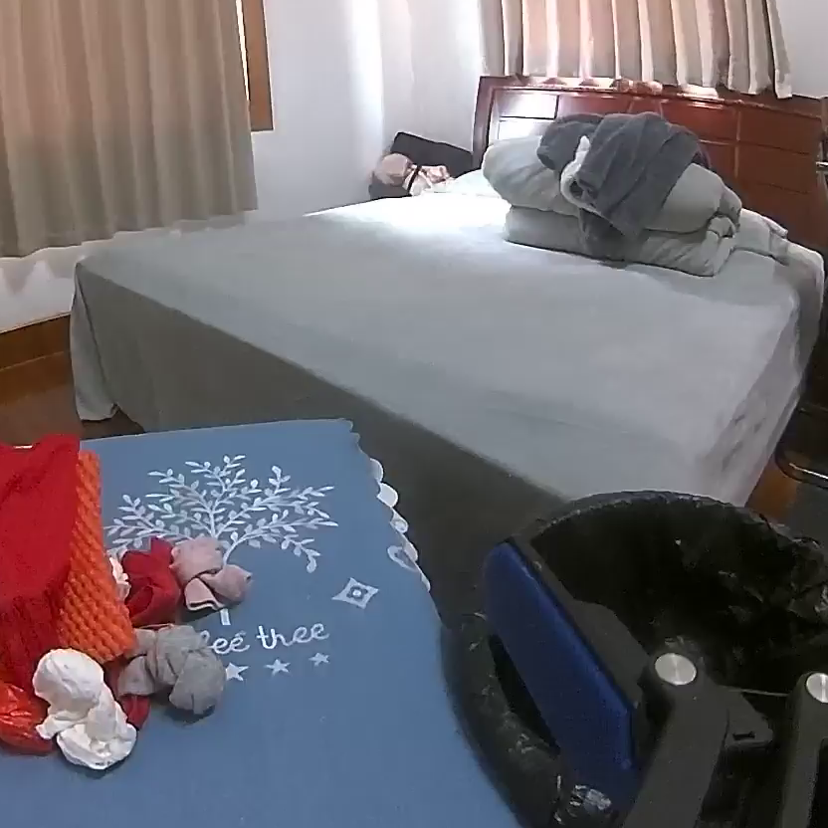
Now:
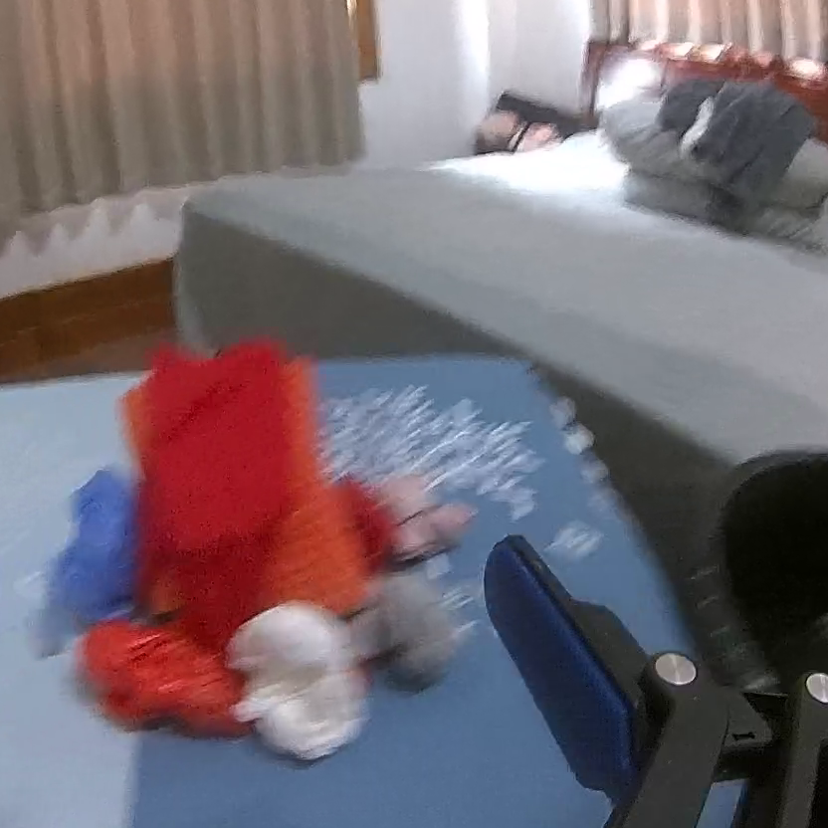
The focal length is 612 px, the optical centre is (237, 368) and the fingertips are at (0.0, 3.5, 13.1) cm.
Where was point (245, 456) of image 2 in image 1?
[40, 530]
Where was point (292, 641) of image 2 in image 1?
[68, 678]
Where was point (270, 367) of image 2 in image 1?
[66, 456]
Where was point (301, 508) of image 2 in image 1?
[84, 572]
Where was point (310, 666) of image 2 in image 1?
[83, 698]
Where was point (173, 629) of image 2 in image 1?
out of view
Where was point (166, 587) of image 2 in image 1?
out of view
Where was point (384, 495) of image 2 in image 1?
[174, 558]
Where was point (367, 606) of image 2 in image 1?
[140, 652]
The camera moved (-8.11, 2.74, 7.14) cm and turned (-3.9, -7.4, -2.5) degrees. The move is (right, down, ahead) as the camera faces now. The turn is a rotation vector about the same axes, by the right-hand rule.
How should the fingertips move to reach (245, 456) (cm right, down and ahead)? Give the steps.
Match in image 1: (40, 530)
Lens distortion: too large to triangulate
Depth by eye ≈ 29.7 cm
Right of the camera = (x − centre x) × depth / focal length = (245 − 237) × 29.7 / 612 = 0.4 cm
Down from the camera = (y − centre y) × depth / focal length = (456 − 368) × 29.7 / 612 = 4.3 cm
Offset = (right, down, depth) − fingertips = (0.4, 4.3, 29.7) − (0.0, 3.5, 13.1) = (0.4, 0.8, 16.6) cm
Between the fingers? no
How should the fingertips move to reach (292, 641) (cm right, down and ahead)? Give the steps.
Match in image 1: (68, 678)
Lens distortion: too large to triangulate
Depth by eye ≈ 22.9 cm
Right of the camera ≈ 2.2 cm
Down from the camera ≈ 11.0 cm
Offset = (right, down, depth) − fingertips = (2.2, 11.0, 22.9) − (0.0, 3.5, 13.1) = (2.2, 7.5, 9.8) cm
Between the fingers? no
